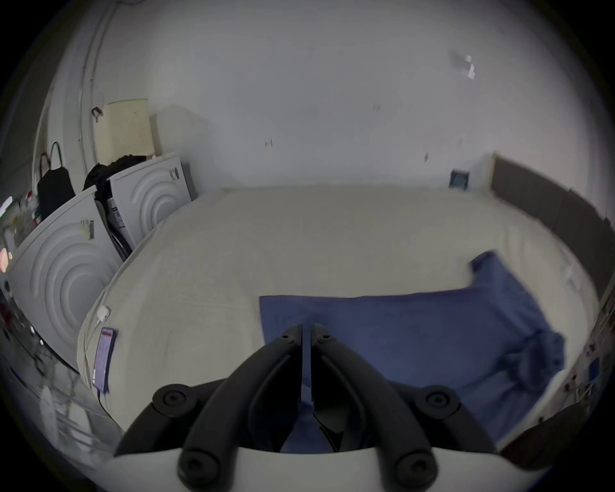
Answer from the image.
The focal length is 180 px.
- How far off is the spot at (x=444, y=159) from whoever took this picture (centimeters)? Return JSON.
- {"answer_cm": 89.3}
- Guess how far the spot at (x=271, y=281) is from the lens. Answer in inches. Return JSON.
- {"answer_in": 14.5}
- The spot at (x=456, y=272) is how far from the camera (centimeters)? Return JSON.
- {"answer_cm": 33.4}
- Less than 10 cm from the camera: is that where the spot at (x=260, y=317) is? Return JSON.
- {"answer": false}
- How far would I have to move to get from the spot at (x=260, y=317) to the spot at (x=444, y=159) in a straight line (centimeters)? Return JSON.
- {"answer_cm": 135.0}
